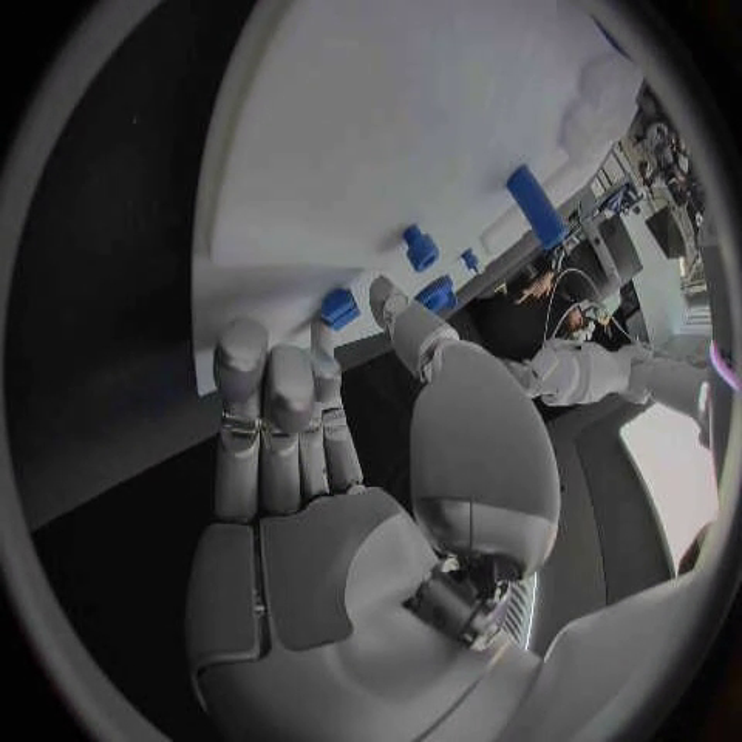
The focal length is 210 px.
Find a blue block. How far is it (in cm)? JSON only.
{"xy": [339, 308], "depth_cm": 12.0}
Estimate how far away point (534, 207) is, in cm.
7.3
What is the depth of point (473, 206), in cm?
9.7
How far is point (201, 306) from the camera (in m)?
0.065
